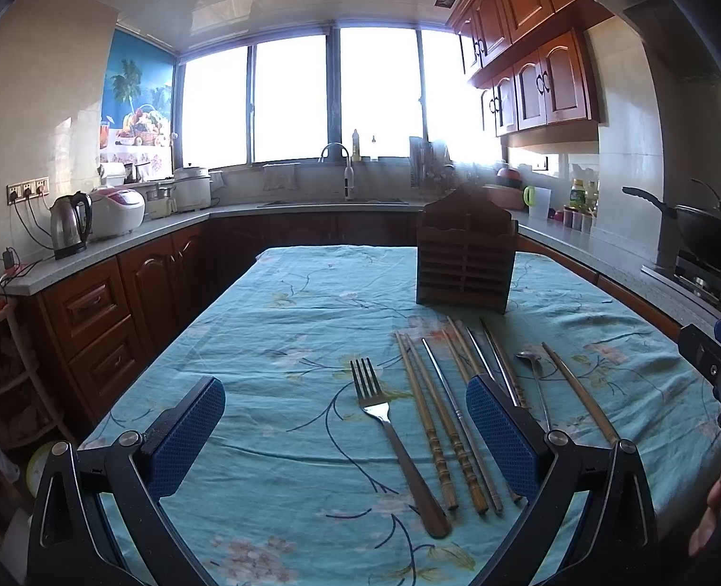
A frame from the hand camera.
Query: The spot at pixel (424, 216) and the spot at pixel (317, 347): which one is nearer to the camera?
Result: the spot at pixel (317, 347)
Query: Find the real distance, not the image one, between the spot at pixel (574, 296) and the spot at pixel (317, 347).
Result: 47.9 centimeters
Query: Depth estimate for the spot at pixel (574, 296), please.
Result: 45.0 centimeters
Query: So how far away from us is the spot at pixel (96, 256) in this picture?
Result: 64.9 centimeters
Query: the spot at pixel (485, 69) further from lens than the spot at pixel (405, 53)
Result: no
